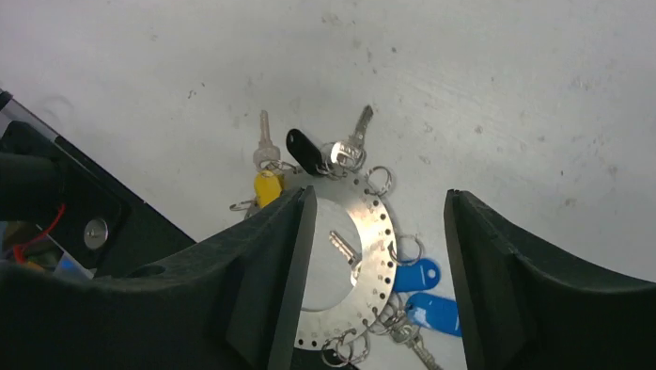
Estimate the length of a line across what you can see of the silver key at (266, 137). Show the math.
Real span ≈ 4.7 cm
Edges: (266, 111), (266, 166)
Span in pixels = 166 − 111 = 55 px
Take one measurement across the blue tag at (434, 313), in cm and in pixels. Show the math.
Real span ≈ 2.2 cm
Edges: (431, 329), (439, 298)
Span in pixels = √((439 − 431)² + (329 − 298)²) = 32 px
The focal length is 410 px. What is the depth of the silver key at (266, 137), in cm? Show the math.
Distance from the camera = focal length × real span / span in pixels = 410 × 4.7 / 55 = 35.0 cm
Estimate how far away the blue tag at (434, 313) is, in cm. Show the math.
Distance from the camera = focal length × real span / span in pixels = 410 × 2.2 / 32 = 28.2 cm
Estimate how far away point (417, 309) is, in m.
0.287
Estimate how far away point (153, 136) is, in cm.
39.0
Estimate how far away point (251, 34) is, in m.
0.373
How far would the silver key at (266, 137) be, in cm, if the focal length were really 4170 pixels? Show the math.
Distance from the camera = focal length × real span / span in pixels = 4170 × 4.7 / 55 = 356.3 cm
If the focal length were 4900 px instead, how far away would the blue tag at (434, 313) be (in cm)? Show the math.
Distance from the camera = focal length × real span / span in pixels = 4900 × 2.2 / 32 = 336.9 cm
